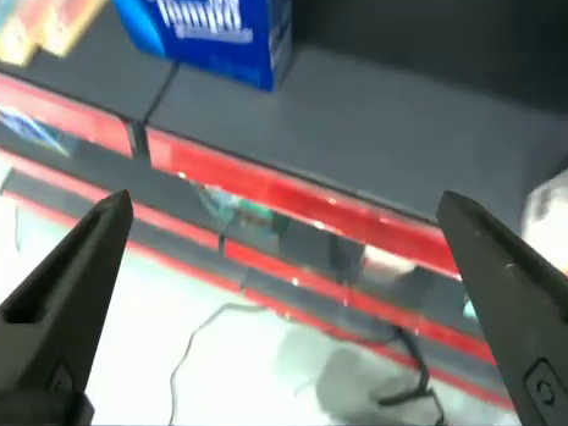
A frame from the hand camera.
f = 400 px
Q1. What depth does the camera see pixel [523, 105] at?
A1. About 364mm.

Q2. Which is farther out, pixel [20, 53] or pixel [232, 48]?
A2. Pixel [20, 53] is farther.

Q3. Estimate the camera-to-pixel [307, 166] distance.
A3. Approximately 348mm.

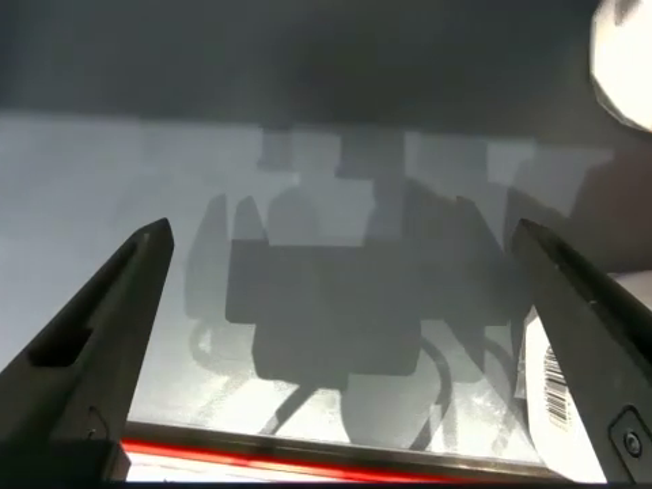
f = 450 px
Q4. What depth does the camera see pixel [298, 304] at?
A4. About 186mm.

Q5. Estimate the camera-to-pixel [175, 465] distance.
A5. Approximately 174mm.

